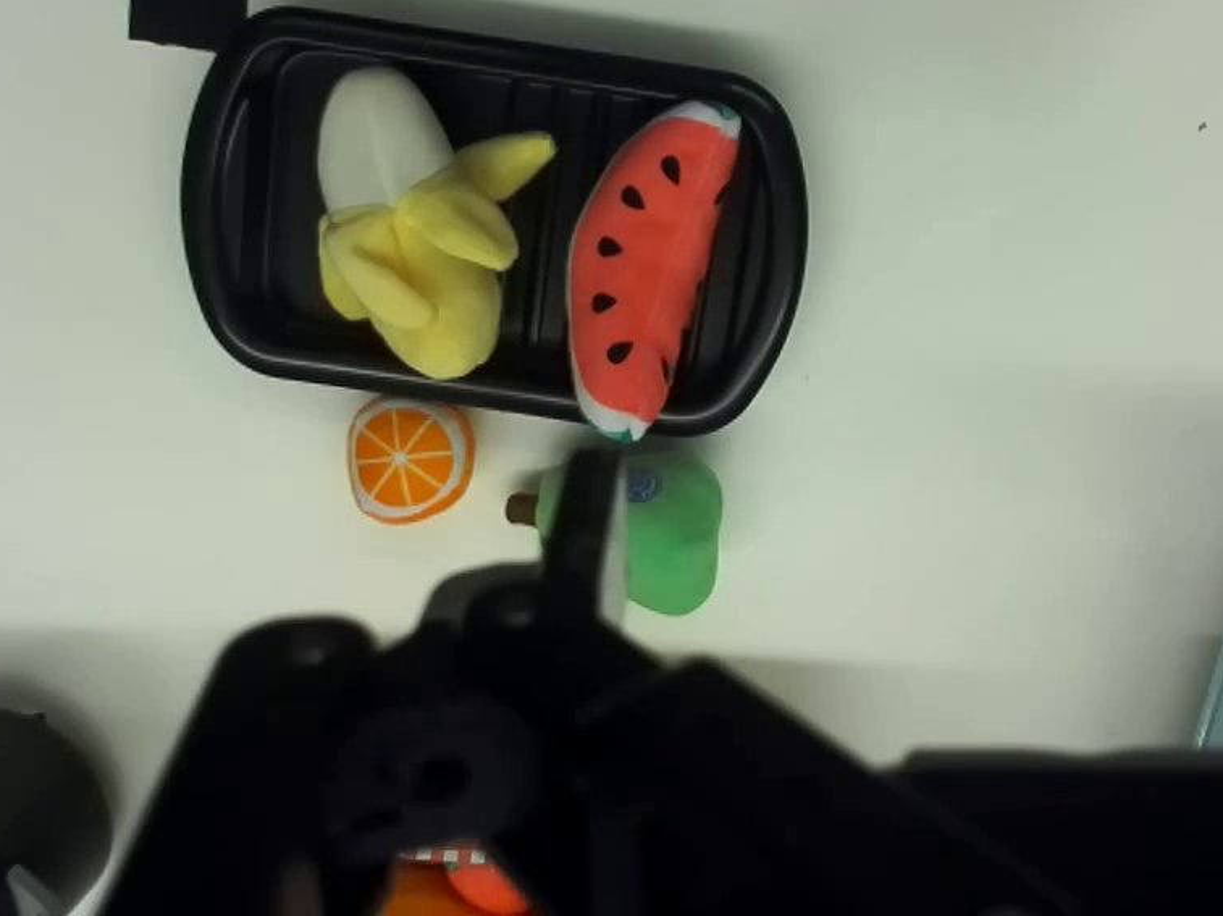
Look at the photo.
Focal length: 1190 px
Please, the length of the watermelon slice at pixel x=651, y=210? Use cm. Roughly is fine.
13 centimetres or so.
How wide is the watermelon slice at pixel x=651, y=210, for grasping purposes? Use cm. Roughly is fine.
Best guess: 5 centimetres.
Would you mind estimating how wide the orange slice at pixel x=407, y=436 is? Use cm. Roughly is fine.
It's about 5 centimetres across.
